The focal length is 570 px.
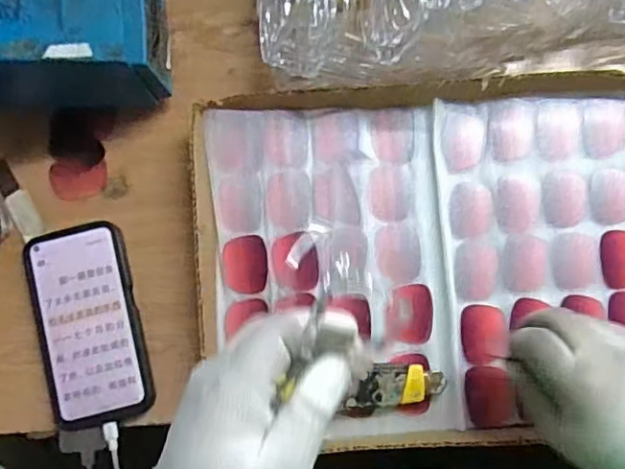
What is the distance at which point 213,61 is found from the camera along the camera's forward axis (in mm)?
548

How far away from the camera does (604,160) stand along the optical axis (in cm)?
47.3

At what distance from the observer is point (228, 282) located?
495 mm

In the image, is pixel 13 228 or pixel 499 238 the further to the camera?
pixel 13 228

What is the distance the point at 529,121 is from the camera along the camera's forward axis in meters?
0.48

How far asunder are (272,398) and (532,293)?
10.93 inches

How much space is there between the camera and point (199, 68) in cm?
54.7

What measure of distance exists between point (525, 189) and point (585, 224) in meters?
0.06

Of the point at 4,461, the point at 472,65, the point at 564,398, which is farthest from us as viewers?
the point at 4,461

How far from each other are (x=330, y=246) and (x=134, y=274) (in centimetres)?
17.2

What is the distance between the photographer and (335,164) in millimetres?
501

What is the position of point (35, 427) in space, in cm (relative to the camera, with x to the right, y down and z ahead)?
(-23.4, 16.6, 52.5)

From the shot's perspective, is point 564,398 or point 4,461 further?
point 4,461

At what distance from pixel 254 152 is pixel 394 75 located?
0.451 feet

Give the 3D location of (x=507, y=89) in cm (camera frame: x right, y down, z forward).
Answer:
(16.2, -12.0, 46.3)

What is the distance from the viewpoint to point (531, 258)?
1.539 ft

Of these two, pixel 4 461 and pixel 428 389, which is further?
pixel 4 461

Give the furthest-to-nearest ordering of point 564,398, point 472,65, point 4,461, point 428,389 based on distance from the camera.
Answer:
point 4,461, point 472,65, point 428,389, point 564,398

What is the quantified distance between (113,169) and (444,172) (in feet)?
0.96

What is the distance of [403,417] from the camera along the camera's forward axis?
1.518ft

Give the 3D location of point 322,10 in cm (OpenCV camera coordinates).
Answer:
(1.0, -17.7, 46.6)

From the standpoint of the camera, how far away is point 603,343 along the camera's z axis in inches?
12.89
